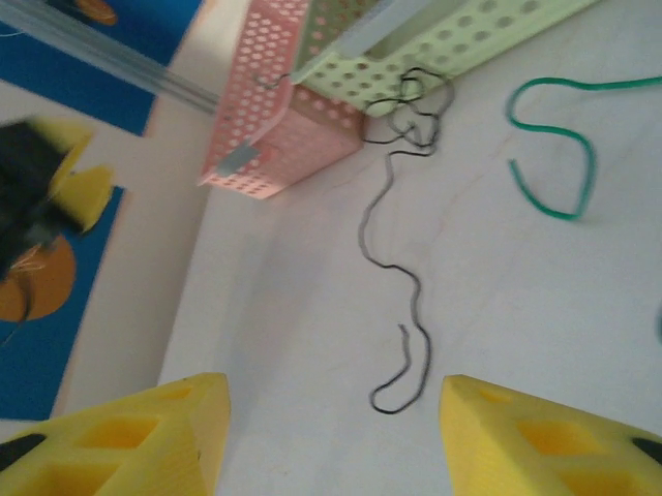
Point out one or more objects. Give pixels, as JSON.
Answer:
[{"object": "green cable", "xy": [592, 166]}]

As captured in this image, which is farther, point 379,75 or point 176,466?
point 379,75

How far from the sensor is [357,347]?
11.12 inches

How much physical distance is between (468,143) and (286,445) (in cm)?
26.0

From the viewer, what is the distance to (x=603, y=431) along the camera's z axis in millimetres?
66

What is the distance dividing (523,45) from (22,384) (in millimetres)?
787

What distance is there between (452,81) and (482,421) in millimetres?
266

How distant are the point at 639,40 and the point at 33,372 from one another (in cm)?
81.8

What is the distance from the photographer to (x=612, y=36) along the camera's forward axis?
0.197 meters

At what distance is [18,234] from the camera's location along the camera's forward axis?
309 mm

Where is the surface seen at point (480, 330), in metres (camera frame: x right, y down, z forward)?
(0.078, 0.042, 0.208)

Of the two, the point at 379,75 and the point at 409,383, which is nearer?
the point at 409,383

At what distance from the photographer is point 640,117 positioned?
0.574ft

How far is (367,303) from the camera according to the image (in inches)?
11.33

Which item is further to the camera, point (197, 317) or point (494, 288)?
point (197, 317)

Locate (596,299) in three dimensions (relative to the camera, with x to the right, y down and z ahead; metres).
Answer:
(0.112, 0.021, 0.168)

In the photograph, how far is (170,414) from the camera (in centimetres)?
7.1

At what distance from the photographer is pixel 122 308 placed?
0.726 meters
